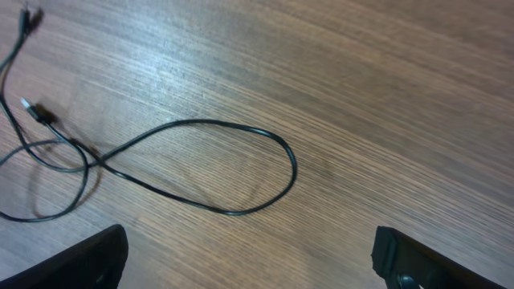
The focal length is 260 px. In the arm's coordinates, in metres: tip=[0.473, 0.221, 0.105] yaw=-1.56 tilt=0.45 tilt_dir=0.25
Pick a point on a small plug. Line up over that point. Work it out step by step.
Small plug: at (43, 116)
Spot straight below the gripper: (271, 188)
Error right in the image: about -0.206 m
Error up in the image: about 0.060 m
Image right, in the arm's axes = (cos(yaw), sin(yaw)) = (cos(-1.56), sin(-1.56)) = (0.011, -1.000)
Image up, in the arm's axes = (-sin(yaw), cos(yaw)) = (1.000, 0.011)
Move = error right * image right + error up * image up = -0.206 * (0.011, -1.000) + 0.060 * (1.000, 0.011) = (0.058, 0.207) m
Target = tip + move = (0.473, 0.221) + (0.058, 0.207) = (0.531, 0.428) m
Distance to move = sqrt(0.058^2 + 0.207^2) = 0.215 m
Lined up to begin with (within 0.02 m)? 0.215 >= 0.02, so no
